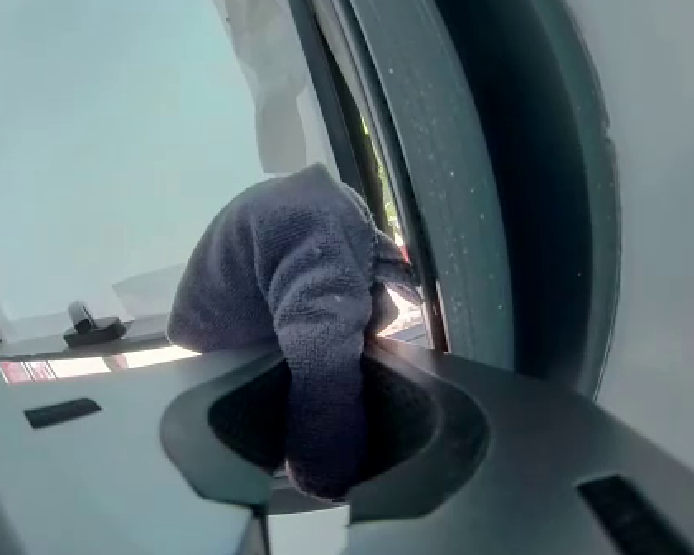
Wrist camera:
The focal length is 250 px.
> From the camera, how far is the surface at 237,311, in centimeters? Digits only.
10.6
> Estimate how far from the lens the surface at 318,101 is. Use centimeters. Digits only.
17.1
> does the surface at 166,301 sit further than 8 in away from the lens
Yep
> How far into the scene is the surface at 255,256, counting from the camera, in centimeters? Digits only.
9.4
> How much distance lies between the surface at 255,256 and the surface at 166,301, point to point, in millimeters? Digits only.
278
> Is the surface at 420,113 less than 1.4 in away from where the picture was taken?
Nope
